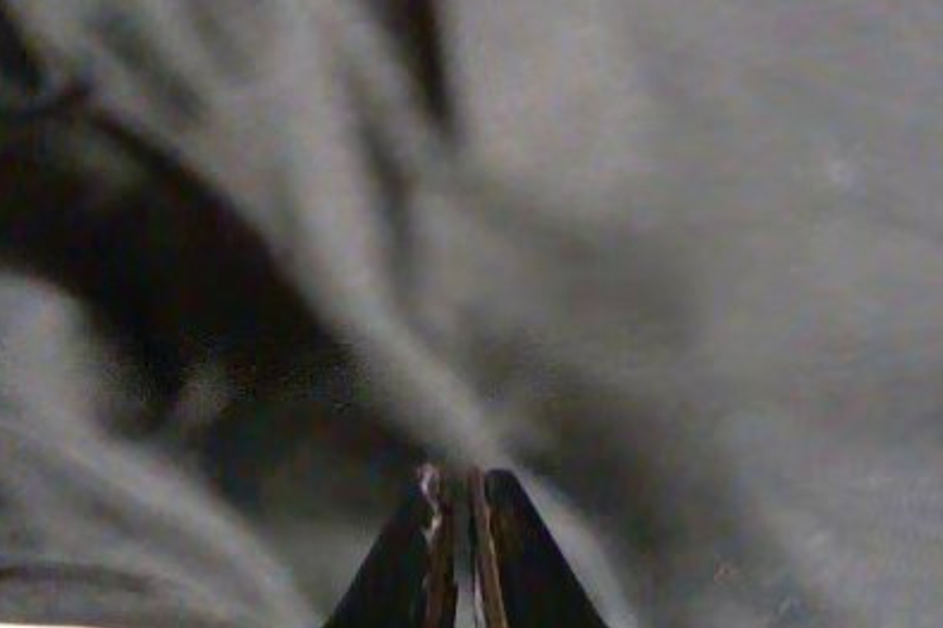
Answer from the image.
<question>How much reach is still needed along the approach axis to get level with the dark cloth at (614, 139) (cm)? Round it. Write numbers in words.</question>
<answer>Four centimetres.</answer>
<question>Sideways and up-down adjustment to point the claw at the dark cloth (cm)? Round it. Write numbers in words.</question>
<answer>Right: two centimetres / up: three centimetres.</answer>
